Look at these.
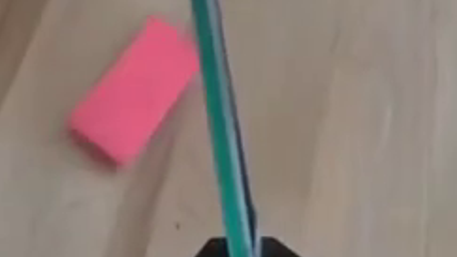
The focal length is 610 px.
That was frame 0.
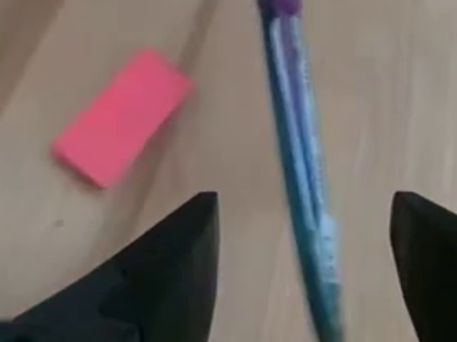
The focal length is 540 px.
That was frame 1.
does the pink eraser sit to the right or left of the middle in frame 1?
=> left
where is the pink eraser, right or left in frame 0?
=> left
